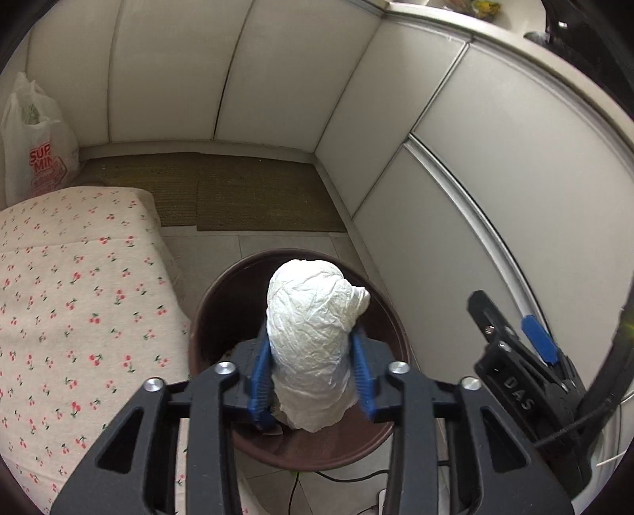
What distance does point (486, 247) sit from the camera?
35.5cm

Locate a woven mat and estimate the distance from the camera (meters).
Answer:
(238, 194), 0.741 meters

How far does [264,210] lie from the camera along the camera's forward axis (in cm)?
74.2

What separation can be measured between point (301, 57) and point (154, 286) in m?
0.757

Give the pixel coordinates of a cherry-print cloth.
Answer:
(60, 317)

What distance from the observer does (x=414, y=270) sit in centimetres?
52.2

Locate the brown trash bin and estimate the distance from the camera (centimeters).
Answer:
(214, 317), 24.7 centimeters

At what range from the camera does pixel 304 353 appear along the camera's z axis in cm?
8.8

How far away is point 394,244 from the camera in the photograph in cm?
57.6

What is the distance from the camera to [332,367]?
91 mm

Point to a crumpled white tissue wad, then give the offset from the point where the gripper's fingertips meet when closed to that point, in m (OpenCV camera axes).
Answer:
(313, 337), offset (0.001, -0.007, -0.042)

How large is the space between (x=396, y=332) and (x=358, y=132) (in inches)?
24.31

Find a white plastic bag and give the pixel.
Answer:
(36, 159)

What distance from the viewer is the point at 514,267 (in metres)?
0.304

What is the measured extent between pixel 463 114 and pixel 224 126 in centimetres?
72.2

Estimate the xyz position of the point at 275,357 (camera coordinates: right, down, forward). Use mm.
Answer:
(-15, 39, 94)

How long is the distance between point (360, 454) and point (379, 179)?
60.6cm

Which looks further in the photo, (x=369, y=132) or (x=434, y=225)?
(x=369, y=132)

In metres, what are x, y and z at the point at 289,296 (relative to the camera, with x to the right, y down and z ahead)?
(-0.009, 0.013, 0.094)

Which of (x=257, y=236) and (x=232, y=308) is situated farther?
(x=257, y=236)

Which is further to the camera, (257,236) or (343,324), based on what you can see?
(257,236)

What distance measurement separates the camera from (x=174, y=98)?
0.545 meters
